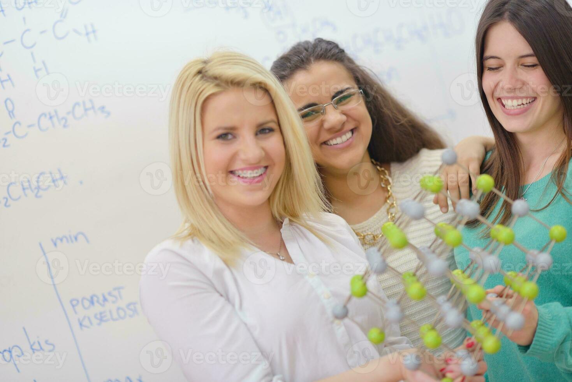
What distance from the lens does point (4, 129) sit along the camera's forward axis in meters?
1.51

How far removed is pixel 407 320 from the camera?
2.97 feet

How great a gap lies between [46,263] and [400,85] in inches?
52.1

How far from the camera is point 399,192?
1574 millimetres

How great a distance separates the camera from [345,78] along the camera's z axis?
1.55 metres

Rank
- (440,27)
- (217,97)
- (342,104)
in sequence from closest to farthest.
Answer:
(217,97) < (342,104) < (440,27)

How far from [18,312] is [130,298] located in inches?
12.6

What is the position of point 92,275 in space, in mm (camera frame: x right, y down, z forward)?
(-590, 257, 1562)

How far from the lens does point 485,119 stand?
1.95 meters

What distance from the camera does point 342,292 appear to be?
1123 mm

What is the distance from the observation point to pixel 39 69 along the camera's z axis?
1522mm

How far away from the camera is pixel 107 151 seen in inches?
61.8

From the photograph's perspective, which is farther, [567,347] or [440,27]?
[440,27]

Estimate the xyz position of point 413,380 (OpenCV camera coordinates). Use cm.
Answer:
(23, 34, 92)

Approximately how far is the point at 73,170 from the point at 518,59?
1.25 meters

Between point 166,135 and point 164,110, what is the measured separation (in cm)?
8

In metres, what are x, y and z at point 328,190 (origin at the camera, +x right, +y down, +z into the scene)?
(0.13, 0.00, 1.61)

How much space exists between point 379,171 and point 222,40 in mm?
667

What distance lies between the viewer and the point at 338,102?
4.85 ft

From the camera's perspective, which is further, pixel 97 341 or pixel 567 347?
pixel 97 341

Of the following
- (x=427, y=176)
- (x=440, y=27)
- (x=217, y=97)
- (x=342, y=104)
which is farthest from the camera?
(x=440, y=27)

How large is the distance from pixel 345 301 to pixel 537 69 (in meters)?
0.70
